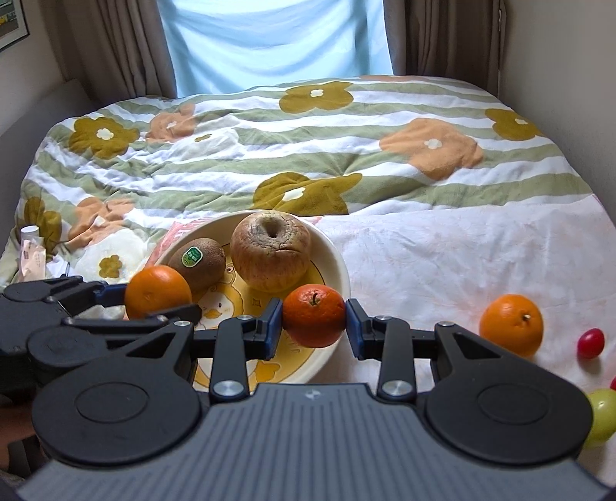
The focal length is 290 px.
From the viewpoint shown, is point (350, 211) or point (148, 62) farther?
point (148, 62)

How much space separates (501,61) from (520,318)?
1398 mm

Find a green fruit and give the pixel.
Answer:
[603,416]

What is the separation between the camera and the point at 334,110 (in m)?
0.869

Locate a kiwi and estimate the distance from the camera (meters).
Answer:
[200,262], 0.257 meters

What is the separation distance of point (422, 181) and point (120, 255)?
733mm

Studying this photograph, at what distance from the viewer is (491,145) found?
2.259 ft

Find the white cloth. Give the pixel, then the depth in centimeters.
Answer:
(443, 262), 26.6 centimeters

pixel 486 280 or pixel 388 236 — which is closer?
pixel 486 280

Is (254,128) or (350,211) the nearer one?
(350,211)

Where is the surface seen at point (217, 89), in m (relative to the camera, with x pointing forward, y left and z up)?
(1.349, 0.512, 0.804)

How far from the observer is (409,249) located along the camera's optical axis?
0.282 meters

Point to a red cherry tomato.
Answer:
[590, 343]

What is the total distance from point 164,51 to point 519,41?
168.3 cm

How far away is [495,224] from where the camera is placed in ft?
0.957

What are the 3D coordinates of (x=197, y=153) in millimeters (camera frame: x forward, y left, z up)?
(833, 363, 271)

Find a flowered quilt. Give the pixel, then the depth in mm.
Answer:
(270, 154), 770 mm

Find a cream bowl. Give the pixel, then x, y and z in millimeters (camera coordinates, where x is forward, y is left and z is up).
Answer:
[339,266], at (241, -23, -23)

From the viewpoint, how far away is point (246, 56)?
4.007 ft

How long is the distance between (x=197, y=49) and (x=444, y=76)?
4.142 ft

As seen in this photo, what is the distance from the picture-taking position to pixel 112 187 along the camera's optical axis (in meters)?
0.785

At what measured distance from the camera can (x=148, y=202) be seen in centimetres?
73.3

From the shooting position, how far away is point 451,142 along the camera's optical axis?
2.293ft
